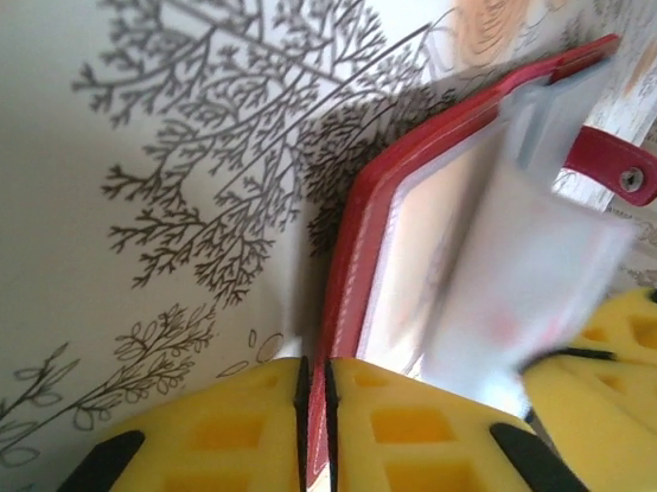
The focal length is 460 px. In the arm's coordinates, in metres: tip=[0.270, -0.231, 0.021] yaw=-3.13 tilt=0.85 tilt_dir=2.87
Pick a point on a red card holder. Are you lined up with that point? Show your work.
Red card holder: pixel (614, 163)
Spot straight below the gripper: (286, 352)
Error right in the picture ≈ 0.161 m
Error up in the picture ≈ -0.019 m (measured in the arm's xy plane; from this camera angle, the point appears above the landing spot)
Picture right, in the arm's axes = (cos(yaw), sin(yaw)) = (cos(-3.13), sin(-3.13)) = (-1.000, -0.012)
Picture up, in the arm's axes = (-sin(yaw), cos(yaw)) = (0.012, -1.000)
Move = error right · picture right + error up · picture up = 0.161 · (-1.000, -0.012) + (-0.019) · (0.012, -1.000) = (-0.161, 0.017) m
New position = tip + move = (0.270, -0.231) + (-0.161, 0.017) = (0.109, -0.214) m
Length of the move = √((-0.161)² + 0.017²) = 0.162 m
Lined up (within 0.02 m)? 0.162 ≥ 0.02, so no
